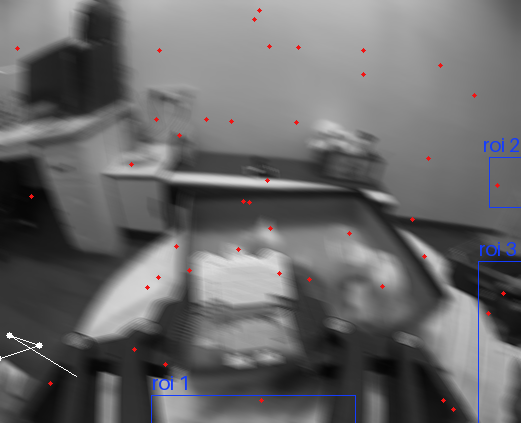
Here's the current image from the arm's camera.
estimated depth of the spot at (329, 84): 45.1 inches
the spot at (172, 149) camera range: 48.5 inches
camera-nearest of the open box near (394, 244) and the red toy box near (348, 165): the open box
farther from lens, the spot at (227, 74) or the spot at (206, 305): the spot at (227, 74)
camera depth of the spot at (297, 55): 41.5 inches
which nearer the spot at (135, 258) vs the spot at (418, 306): the spot at (418, 306)
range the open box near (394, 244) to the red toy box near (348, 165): 38.9 inches
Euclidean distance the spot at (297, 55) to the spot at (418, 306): 49.0 inches
